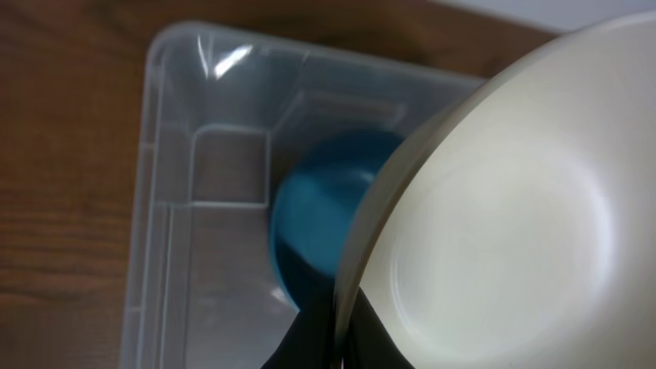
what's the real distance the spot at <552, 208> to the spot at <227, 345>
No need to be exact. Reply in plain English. About 0.27 metres, straight-line.
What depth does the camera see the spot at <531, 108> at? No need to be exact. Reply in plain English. 0.12 metres.
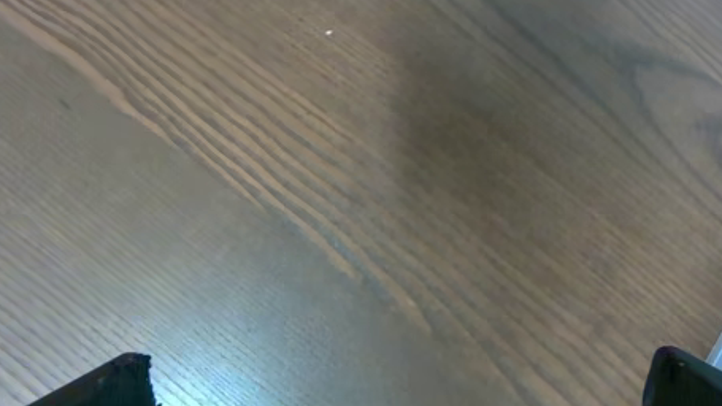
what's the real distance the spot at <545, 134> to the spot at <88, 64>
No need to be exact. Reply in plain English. About 0.32 metres, straight-line.
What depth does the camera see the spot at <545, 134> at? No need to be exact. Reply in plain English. 0.37 metres.
